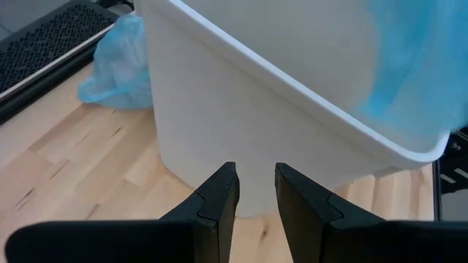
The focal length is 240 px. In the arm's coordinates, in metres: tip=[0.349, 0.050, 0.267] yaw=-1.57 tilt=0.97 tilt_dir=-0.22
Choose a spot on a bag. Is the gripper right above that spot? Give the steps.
Bag: at (118, 87)
Spot straight below the gripper: (184, 251)
Offset right in the picture ≈ -0.138 m
Offset up in the picture ≈ 0.223 m
Picture right, in the arm's axes = (cos(yaw), sin(yaw)) = (cos(-1.57), sin(-1.57)) = (0.001, -1.000)
Picture up, in the arm's axes = (-sin(yaw), cos(yaw)) = (1.000, 0.001)
Move = offset right * picture right + offset up * picture up = -0.138 * (0.001, -1.000) + 0.223 * (1.000, 0.001) = (0.223, 0.138) m
Target = tip + move = (0.349, 0.050) + (0.223, 0.138) = (0.572, 0.188) m
Length of the move = sqrt(0.223^2 + 0.138^2) = 0.262 m
Lined up (within 0.02 m)? 0.262 >= 0.02, so no
